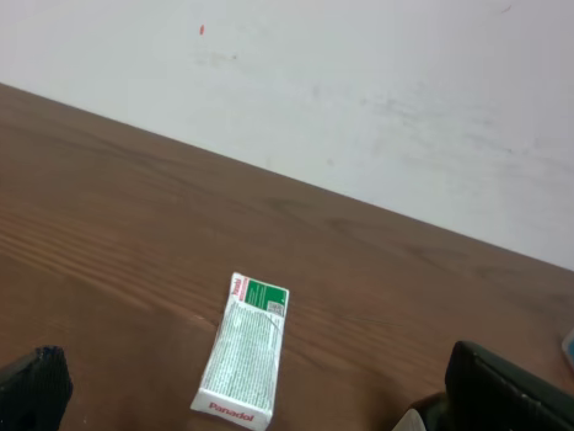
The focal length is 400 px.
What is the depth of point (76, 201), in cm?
42.7
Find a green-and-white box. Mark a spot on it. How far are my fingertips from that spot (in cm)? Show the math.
Where the fingertips would meet: at (245, 364), depth ≈ 9.5 cm
Green-and-white box: at (236, 394), depth ≈ 25.0 cm
Ahead = object depth - fingertip depth = 25.0 - 9.5 = 15.5 cm
Right of the fingertips ≈ -0.7 cm
Down from the fingertips ≈ 7.4 cm
Straight-line distance = sqrt(ahead^2 + right^2 + down^2) = sqrt(15.5^2 + (-0.7)^2 + 7.4^2) = 17.2 cm
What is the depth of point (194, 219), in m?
0.455
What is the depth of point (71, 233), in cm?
38.0
